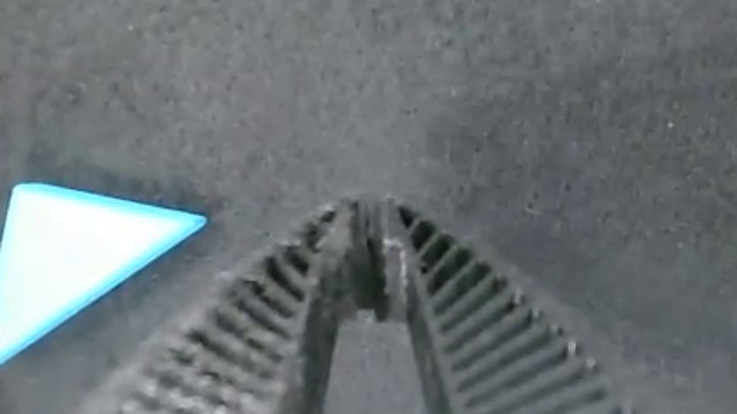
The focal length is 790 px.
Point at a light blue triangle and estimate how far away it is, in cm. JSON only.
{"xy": [74, 244], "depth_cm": 14.1}
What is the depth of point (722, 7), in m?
0.146
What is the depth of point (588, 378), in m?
0.089
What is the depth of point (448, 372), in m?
0.092
